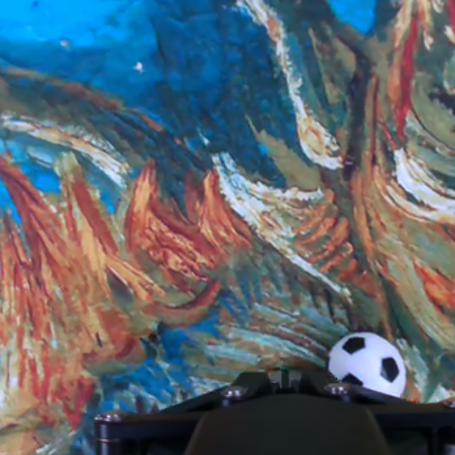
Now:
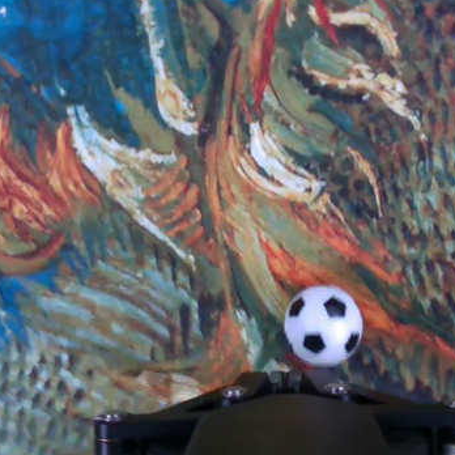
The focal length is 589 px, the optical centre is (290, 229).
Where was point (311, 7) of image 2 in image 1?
[448, 27]
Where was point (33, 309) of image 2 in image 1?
[199, 358]
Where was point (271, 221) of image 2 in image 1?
[424, 246]
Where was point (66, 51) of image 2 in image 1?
[205, 101]
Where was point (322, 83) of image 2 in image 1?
out of view
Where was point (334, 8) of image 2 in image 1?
out of view
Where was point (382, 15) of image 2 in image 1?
out of view
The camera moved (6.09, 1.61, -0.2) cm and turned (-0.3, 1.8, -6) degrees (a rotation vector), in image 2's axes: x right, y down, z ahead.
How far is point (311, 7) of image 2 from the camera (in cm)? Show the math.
Same point in image 1: (448, 27)
Lens distortion: small
Corrected for the turn = (448, 27) rotated by (0.3, -1.8, 6) degrees = (449, 42)
Parallax in x = 449 - 311 = 138 px
Pixels from centre = 449 - 290 = 159 px
Depth = (focal length * move right - pixels from centre * move ahead) / parallax = (589 * 6.09 - 159 * (-0.2)) / 138 = (3587.01 - (-31.8)) / 138 = 3618.81 / 138 = 26.2 cm
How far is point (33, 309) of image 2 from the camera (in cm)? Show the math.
Same point in image 1: (199, 358)
Lens distortion: small
Corrected for the turn = (199, 358) rotated by (0.3, -1.8, 6) degrees = (167, 344)
Parallax in x = 167 - 33 = 134 px
Pixels from centre = 167 - 290 = -123 px
Depth = (focal length * move right - pixels from centre * move ahead) / parallax = (589 * 6.09 - (-123) * (-0.2)) / 134 = (3587.01 - 24.6) / 134 = 3562.41 / 134 = 26.6 cm
